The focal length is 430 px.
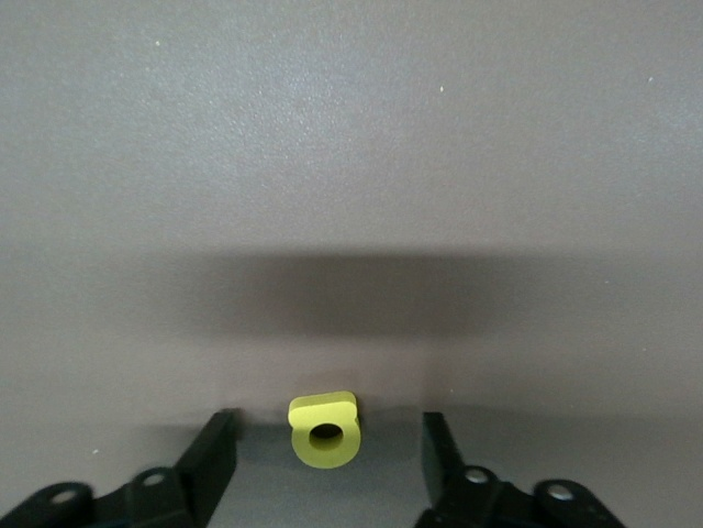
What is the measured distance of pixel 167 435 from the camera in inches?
6.02

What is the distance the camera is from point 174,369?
149 mm

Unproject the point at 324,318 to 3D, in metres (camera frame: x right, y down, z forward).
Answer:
(-0.011, 0.017, 0.149)

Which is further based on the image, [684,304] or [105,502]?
[684,304]

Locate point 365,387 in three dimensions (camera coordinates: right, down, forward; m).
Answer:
(0.004, 0.043, 0.155)

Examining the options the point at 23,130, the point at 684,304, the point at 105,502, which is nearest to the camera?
the point at 105,502

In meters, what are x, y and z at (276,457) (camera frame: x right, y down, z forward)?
(-0.029, 0.070, 0.157)

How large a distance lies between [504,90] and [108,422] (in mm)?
179

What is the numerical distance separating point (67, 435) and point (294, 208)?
11.5 centimetres

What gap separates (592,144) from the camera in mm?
145

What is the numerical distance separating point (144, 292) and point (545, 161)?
0.472 feet

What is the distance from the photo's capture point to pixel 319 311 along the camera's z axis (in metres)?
0.149

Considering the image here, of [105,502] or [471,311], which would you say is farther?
[471,311]

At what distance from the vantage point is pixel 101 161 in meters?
0.137

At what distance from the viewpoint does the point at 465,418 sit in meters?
0.159

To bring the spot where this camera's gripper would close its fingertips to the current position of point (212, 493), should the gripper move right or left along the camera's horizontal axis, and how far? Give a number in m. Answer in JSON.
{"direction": "left", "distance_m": 0.034}

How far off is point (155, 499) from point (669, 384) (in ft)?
0.587

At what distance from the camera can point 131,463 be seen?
15.4 centimetres

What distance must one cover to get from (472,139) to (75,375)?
159 millimetres

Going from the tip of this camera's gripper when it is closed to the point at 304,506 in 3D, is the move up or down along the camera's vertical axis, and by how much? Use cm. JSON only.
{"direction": "down", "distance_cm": 2.8}

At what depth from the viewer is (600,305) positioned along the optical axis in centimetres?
15.4

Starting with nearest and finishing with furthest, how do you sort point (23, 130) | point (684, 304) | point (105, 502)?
point (105, 502) < point (23, 130) < point (684, 304)

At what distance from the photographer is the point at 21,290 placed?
14.2 cm

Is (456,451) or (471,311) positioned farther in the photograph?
(471,311)

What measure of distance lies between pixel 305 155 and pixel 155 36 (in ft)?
0.193

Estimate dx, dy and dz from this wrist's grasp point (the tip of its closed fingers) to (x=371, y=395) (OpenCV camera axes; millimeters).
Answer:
(16, -16, -9)

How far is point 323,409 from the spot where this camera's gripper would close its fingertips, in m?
0.020
